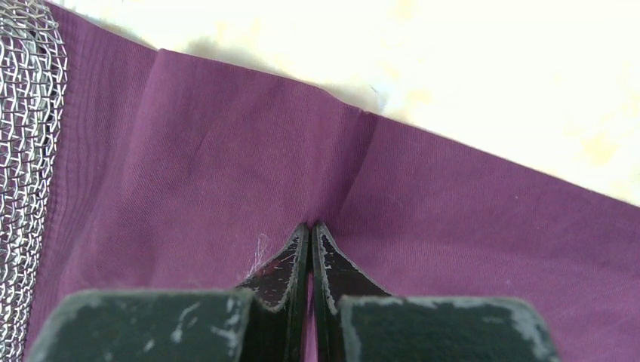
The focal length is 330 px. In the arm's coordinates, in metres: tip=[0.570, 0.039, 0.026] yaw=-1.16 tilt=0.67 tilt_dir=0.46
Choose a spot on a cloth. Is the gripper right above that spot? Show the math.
Cloth: pixel (214, 152)
Where the gripper would land: (308, 230)
Error right in the picture: about -0.041 m
Error up in the picture: about 0.035 m
Picture right, in the arm's axes = (cos(yaw), sin(yaw)) = (cos(-1.16), sin(-1.16)) = (0.399, -0.917)
Picture up, in the arm's axes = (-sin(yaw), cos(yaw)) = (0.917, 0.399)
Move = error right * picture right + error up * picture up = -0.041 * (0.399, -0.917) + 0.035 * (0.917, 0.399) = (0.016, 0.052) m
New position = tip + move = (0.570, 0.039) + (0.016, 0.052) = (0.586, 0.091) m
Distance to move = sqrt(0.016^2 + 0.052^2) = 0.054 m
Lined up (within 0.02 m)? 0.054 >= 0.02, so no
